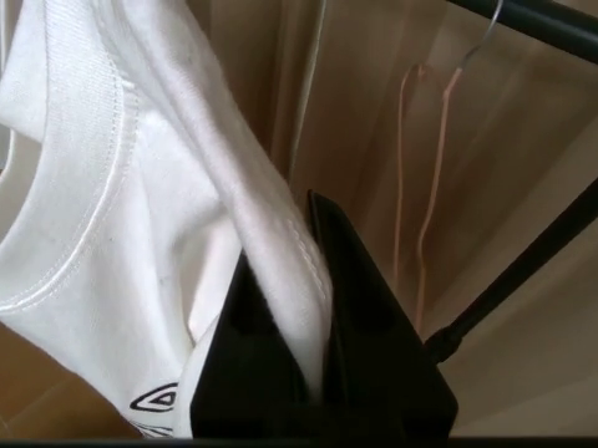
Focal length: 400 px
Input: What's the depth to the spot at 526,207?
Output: I'd say 58.4 centimeters.
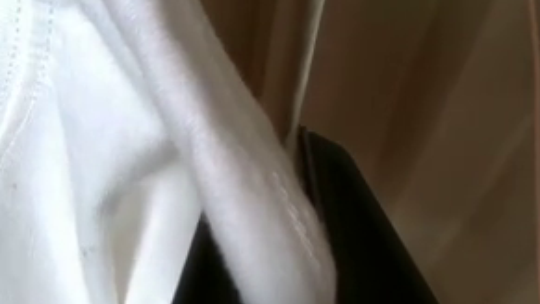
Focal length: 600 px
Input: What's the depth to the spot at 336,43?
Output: I'd say 81.0 centimeters.
